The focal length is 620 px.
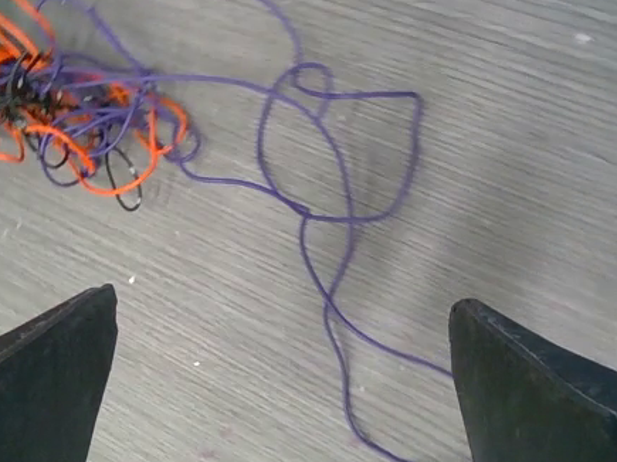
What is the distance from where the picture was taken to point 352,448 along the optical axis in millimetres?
259

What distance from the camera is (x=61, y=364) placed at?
0.11 m

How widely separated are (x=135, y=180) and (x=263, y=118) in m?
0.07

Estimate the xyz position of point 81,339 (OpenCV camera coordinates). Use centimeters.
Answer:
(-4.6, 2.2, 12.3)

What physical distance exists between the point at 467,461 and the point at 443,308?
0.205 ft

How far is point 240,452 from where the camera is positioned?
10.86 inches

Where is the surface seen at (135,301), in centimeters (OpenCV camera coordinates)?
(-8.2, 3.3, 28.6)

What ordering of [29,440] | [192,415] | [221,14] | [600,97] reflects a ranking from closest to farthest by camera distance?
1. [29,440]
2. [600,97]
3. [221,14]
4. [192,415]

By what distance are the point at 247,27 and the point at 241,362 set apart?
0.14 meters

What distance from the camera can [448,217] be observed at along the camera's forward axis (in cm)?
23.9

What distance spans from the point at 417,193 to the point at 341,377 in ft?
0.27

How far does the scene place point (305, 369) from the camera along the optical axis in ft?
0.86

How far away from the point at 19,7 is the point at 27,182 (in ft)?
0.28

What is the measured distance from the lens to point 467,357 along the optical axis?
0.435 ft

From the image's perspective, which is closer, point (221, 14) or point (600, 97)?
point (600, 97)

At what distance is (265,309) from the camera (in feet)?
0.87

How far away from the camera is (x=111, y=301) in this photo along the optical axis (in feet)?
0.48

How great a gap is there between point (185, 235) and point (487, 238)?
0.13m

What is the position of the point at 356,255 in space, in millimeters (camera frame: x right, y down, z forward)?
(19, 10, 252)

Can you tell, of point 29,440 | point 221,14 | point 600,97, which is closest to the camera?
point 29,440

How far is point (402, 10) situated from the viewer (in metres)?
0.24

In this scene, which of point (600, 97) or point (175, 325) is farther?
point (175, 325)
